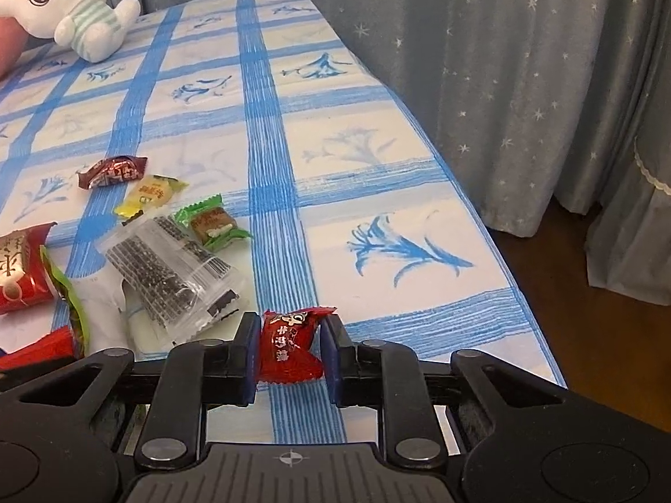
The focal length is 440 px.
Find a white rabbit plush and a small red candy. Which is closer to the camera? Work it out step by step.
White rabbit plush: at (57, 6), depth ~ 43.4 cm
Small red candy: at (286, 359), depth ~ 13.4 cm
Depths: 13.4 < 43.4
Closer to the camera: small red candy
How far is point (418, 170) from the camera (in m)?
0.267
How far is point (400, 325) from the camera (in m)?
0.189
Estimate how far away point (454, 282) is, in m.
0.201
